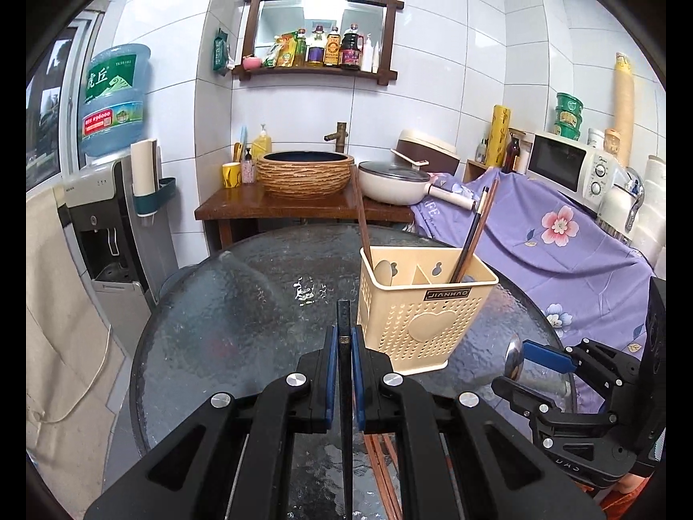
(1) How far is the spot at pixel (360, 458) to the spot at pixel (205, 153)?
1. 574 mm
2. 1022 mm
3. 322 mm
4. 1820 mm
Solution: 2. 1022 mm
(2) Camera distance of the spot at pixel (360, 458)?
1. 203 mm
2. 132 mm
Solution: 1. 203 mm
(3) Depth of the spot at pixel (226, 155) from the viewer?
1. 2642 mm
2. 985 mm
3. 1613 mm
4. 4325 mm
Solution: 2. 985 mm
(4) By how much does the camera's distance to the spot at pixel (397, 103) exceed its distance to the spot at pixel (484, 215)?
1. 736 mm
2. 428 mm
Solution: 1. 736 mm
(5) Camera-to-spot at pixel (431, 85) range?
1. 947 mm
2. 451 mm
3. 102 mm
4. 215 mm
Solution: 1. 947 mm
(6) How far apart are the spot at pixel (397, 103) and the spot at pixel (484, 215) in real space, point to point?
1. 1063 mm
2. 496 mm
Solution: 1. 1063 mm
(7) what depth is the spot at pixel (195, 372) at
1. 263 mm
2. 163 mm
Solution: 1. 263 mm
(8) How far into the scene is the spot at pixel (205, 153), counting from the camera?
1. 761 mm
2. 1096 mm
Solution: 1. 761 mm
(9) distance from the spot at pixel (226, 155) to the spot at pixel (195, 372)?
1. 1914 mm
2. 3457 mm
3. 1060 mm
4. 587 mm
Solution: 3. 1060 mm
